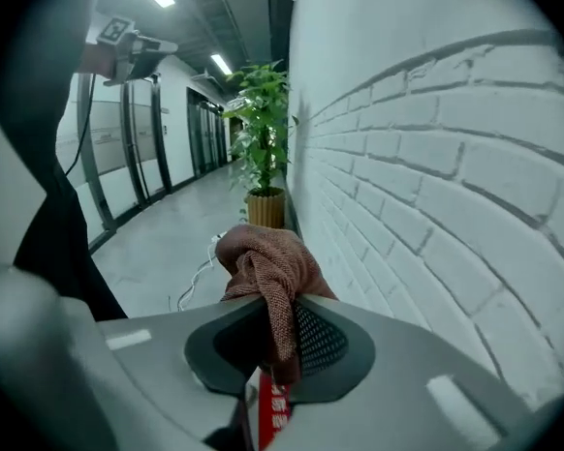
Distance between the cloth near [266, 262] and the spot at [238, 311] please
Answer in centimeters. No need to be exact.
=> About 4 cm apart.
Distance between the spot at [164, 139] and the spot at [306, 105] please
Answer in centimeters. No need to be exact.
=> About 292 cm apart.
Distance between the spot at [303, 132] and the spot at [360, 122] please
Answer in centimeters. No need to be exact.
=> About 85 cm apart.
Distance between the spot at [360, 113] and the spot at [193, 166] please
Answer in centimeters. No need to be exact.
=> About 388 cm apart.
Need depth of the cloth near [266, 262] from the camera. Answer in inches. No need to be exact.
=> The camera is 4 in from the cloth near [266, 262].
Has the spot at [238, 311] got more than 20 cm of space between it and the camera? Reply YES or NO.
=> NO
